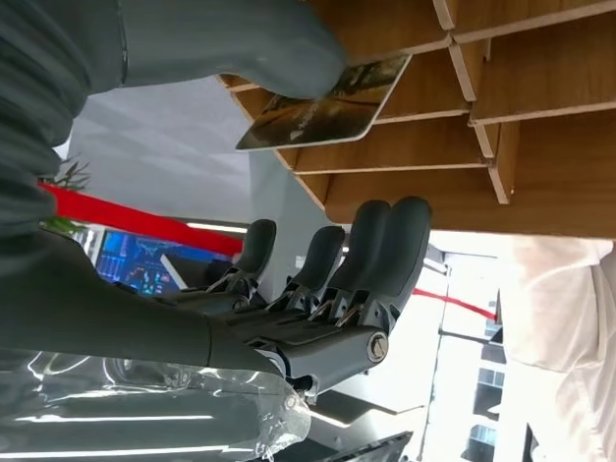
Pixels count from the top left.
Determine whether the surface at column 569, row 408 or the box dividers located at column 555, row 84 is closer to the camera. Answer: The box dividers located at column 555, row 84 is the nearer one.
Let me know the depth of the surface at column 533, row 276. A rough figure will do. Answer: Around 38 centimetres.
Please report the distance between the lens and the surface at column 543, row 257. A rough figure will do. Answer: Somewhere near 37 centimetres.
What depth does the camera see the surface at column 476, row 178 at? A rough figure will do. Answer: 17 centimetres, roughly.
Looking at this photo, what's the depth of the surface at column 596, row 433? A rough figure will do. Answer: I'd estimate 36 centimetres.
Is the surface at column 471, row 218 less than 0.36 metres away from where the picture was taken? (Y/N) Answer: Y
